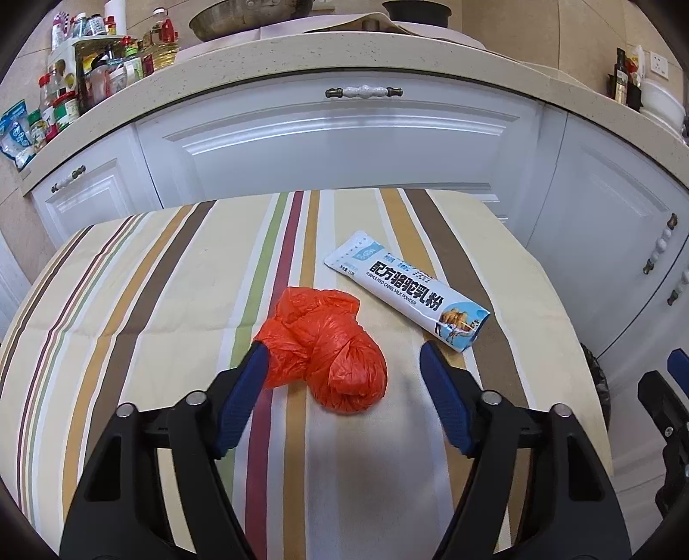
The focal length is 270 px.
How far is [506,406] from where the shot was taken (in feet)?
0.22

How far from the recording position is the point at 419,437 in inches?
4.82

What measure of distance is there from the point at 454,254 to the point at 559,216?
0.44m

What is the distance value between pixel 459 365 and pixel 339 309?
0.09m

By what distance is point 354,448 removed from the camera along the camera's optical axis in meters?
0.12

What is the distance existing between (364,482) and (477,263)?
197mm

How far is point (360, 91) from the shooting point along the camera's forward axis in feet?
1.05

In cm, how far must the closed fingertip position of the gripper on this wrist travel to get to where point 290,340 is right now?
2.8

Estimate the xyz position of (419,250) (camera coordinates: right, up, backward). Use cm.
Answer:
(6.6, 2.5, -23.3)

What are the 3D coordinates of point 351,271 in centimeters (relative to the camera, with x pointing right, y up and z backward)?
(0.4, 0.5, -20.4)

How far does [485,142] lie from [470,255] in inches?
14.02

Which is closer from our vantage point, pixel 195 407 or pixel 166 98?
pixel 195 407

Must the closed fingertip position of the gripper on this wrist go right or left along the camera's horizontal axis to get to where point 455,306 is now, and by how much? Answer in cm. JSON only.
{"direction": "right", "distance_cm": 6.6}

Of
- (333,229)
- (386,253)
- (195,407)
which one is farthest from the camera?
(333,229)

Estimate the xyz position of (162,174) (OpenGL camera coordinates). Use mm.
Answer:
(-330, 187, -367)

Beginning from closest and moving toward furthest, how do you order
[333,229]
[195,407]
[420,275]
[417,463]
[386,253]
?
1. [195,407]
2. [417,463]
3. [420,275]
4. [386,253]
5. [333,229]

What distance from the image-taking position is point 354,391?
0.11 m

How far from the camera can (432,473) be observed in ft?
0.35

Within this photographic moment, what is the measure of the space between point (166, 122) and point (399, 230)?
40.4 cm

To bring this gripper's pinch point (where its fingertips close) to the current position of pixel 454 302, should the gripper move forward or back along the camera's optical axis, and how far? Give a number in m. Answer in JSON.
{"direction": "forward", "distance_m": 0.022}

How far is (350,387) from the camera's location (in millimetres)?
109

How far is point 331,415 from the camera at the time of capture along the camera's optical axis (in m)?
0.14

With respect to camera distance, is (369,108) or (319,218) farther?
(369,108)

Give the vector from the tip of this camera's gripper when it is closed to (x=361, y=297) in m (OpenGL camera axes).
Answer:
(0.012, 0.021, -0.067)

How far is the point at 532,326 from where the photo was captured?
0.546 feet

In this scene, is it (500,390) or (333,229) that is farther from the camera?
(333,229)

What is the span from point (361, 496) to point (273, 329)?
0.10m
